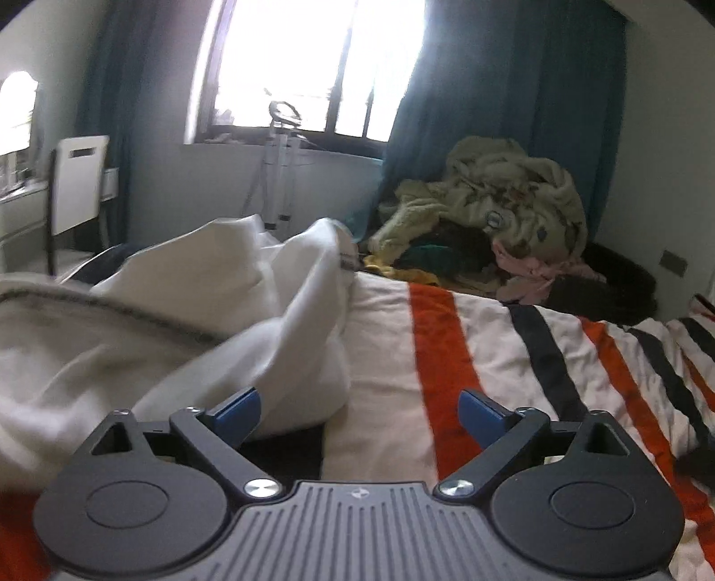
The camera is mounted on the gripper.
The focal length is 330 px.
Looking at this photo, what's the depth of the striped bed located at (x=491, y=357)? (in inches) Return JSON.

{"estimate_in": 19.8}

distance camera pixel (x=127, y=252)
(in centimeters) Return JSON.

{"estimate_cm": 53.2}

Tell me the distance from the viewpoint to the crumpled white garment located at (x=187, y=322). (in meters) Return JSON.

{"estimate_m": 0.317}

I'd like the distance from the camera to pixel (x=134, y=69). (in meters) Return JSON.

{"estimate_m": 1.126}

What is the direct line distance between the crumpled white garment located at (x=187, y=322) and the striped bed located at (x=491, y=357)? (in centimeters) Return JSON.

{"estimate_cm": 43.9}

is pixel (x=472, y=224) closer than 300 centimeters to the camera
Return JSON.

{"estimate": true}

